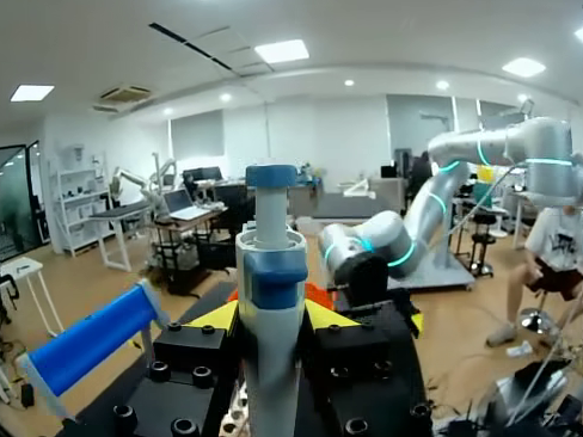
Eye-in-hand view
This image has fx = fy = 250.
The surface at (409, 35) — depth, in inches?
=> about 84.6 in
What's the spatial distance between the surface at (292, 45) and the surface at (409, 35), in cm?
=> about 143.8 cm
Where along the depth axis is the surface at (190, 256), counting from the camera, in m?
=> about 2.684 m
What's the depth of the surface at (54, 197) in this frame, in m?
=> about 2.953 m
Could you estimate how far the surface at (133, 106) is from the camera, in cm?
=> about 390.2 cm
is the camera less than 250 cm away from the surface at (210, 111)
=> no
